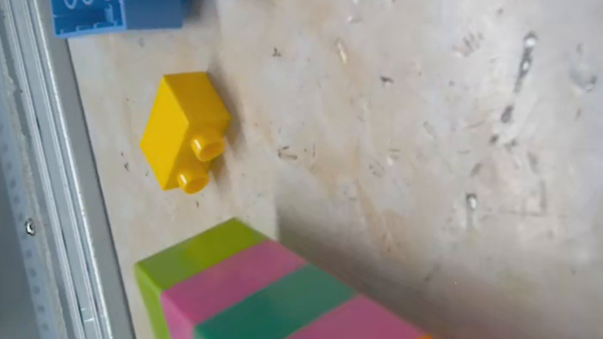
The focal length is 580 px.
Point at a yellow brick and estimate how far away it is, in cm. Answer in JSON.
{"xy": [182, 142], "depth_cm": 17.9}
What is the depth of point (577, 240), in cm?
10.5
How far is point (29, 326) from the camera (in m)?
0.402
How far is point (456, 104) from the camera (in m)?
0.120
